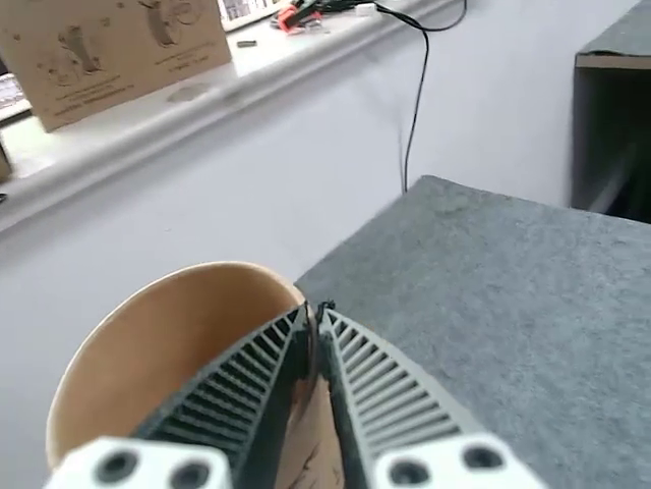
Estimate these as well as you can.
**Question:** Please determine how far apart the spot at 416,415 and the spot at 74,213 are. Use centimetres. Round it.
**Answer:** 36 centimetres

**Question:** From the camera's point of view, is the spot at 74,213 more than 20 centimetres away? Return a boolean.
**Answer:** true

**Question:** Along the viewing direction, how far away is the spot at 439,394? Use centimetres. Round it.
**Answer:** 9 centimetres

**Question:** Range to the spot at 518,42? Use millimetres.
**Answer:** 784 millimetres

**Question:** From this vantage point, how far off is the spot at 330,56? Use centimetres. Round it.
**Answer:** 50 centimetres

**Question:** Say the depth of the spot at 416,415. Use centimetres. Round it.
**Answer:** 9 centimetres

